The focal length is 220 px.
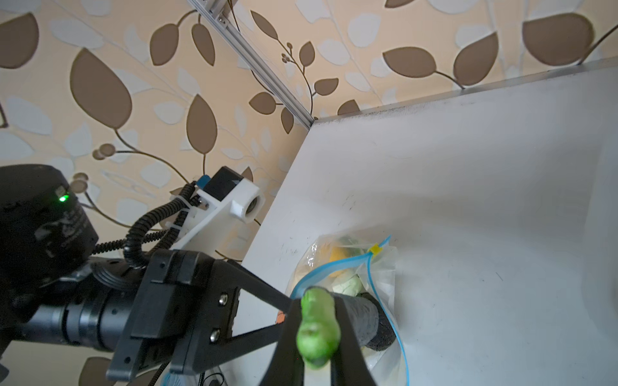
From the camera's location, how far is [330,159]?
62.5cm

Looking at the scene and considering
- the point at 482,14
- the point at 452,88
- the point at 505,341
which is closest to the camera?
the point at 505,341

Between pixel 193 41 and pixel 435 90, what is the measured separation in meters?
0.647

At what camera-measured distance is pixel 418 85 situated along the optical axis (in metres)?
0.514

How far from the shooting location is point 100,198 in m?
0.499

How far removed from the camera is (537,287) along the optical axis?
25.0 cm

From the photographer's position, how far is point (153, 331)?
12.1 centimetres

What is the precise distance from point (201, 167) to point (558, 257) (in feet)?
2.429

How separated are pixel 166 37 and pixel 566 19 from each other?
80.3 centimetres

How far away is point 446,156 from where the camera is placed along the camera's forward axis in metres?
0.402

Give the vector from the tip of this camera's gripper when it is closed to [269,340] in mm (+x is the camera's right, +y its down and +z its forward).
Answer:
(-34, 54, 63)

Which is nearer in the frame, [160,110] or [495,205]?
[495,205]

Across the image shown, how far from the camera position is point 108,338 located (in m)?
0.141

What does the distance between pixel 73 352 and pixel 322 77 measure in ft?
2.923

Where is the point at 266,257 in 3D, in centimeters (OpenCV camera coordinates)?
(-13.9, 18.2, 59.5)

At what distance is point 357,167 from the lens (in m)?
0.539

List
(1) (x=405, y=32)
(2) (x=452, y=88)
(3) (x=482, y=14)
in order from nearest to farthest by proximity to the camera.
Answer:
(3) (x=482, y=14) < (1) (x=405, y=32) < (2) (x=452, y=88)

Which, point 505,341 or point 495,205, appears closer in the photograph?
point 505,341

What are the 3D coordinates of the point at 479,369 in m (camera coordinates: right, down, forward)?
(0.186, 0.197, 0.248)

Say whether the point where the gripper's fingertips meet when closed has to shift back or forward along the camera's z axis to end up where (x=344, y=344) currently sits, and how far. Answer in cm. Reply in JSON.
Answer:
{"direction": "back", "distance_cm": 2.7}

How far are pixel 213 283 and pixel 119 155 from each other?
21.75 inches

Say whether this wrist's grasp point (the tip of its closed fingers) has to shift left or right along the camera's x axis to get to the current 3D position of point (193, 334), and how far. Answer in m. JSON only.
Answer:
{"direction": "left", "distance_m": 0.081}

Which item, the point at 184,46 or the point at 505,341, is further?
the point at 184,46

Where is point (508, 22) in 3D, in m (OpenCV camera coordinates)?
(0.307, -0.249, 0.347)

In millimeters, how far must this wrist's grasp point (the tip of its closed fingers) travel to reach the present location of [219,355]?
98

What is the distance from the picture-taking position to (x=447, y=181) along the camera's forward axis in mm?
377

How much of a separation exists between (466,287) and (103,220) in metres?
0.736
